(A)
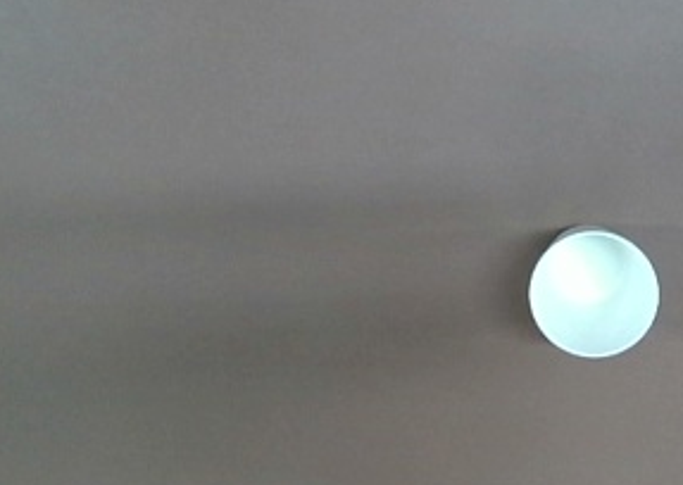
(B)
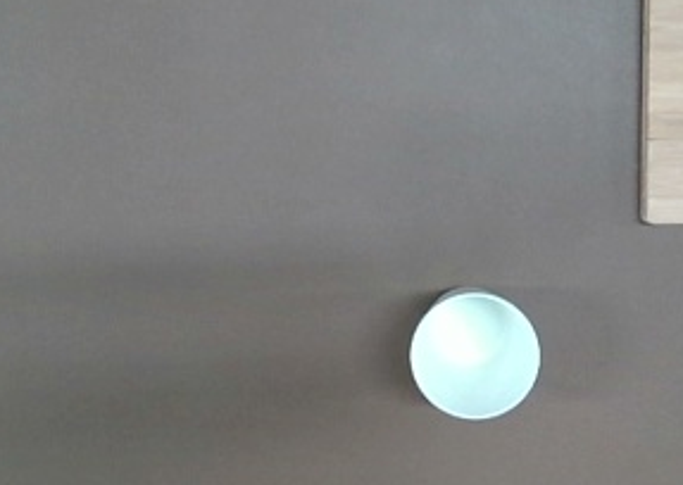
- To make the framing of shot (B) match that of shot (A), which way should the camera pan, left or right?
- Left.
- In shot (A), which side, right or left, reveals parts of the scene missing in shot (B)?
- Left.
